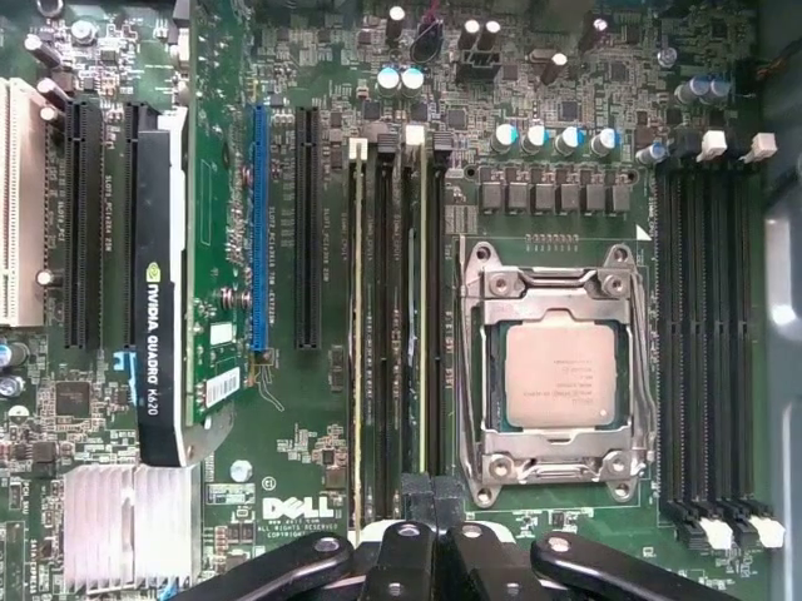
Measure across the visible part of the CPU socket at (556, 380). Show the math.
Physical size ≈ 8.3 cm
Edge pixels: (556, 268), (556, 482)
Apparent size = 482 - 268 = 214 px
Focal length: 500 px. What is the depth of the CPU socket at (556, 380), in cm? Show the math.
Depth = focal length * physical size / apparent size = 500 * 8.3 / 214 = 19.4 cm
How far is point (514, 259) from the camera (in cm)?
19.6
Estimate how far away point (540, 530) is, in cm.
19.5
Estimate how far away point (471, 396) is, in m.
0.191
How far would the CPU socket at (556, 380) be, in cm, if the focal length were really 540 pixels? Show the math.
Depth = focal length * physical size / apparent size = 540 * 8.3 / 214 = 20.9 cm
